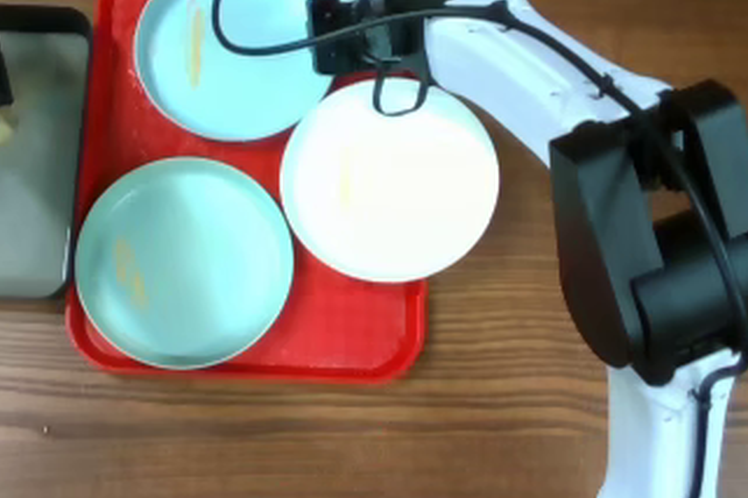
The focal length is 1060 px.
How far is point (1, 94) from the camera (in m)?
0.856
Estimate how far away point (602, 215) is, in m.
0.509
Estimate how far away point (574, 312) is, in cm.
57.3
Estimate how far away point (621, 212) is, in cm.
51.1
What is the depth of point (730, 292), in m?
0.523
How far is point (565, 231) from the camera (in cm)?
54.4
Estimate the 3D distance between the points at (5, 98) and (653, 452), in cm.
54.1
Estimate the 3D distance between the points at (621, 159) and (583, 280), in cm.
7.1
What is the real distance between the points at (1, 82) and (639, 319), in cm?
53.6
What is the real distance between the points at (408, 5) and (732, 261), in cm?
26.5
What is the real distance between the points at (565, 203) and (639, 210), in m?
0.036
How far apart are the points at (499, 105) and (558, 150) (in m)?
0.120
